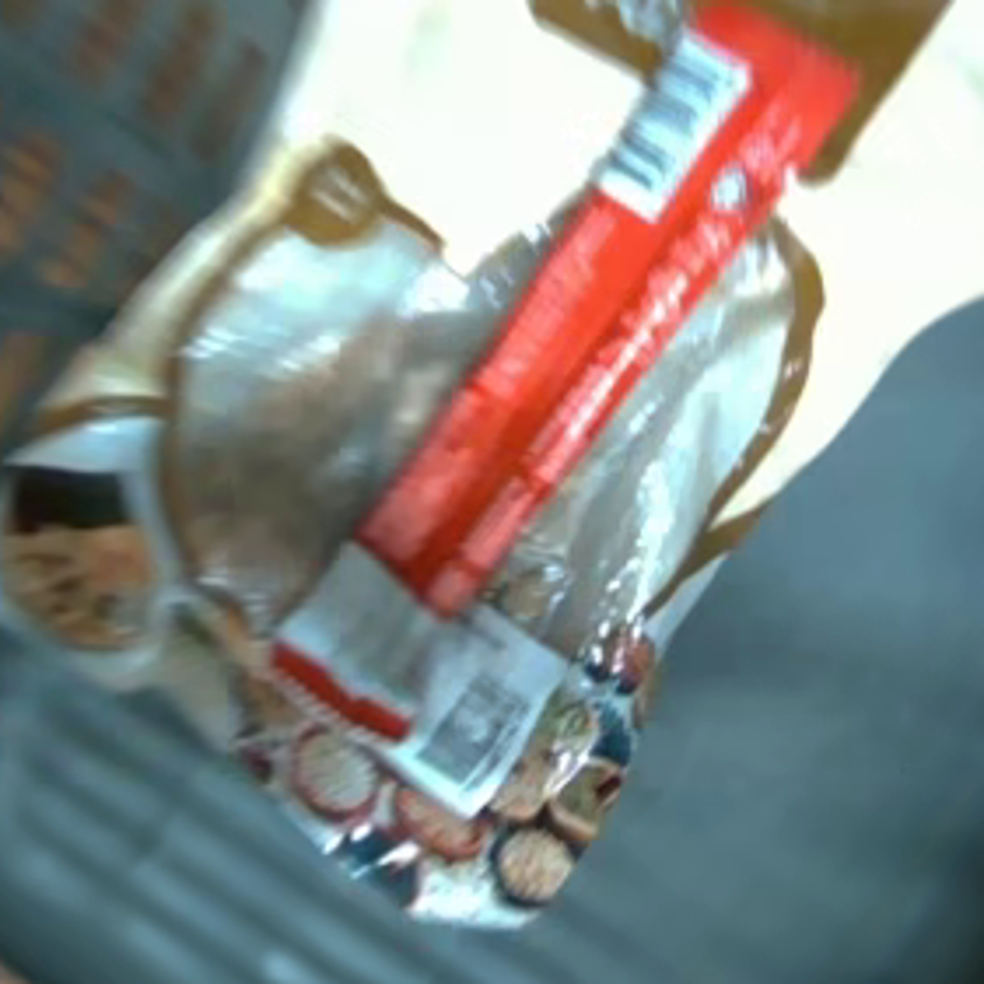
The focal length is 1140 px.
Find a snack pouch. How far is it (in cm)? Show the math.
Pixel: (376, 499)
Opposite edges: (278, 145), (769, 493)
Span in the image = √((769 − 278)² + (493 − 145)²) = 602 px
True span ≈ 12.8 cm
Distance = focal length × true span ÷ span in the image = 1140 × 12.8 ÷ 602 = 24.2 cm
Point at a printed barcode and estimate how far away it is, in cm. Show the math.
Pixel: (698, 85)
Opposite edges: (624, 202), (720, 51)
Span in the image = √((720 − 624)² + (202 − 51)²) = 179 px
True span ≈ 3.5 cm
Distance = focal length × true span ÷ span in the image = 1140 × 3.5 ÷ 179 = 22.3 cm
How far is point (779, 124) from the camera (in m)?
0.214
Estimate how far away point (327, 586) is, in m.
0.229
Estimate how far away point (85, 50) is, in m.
0.187
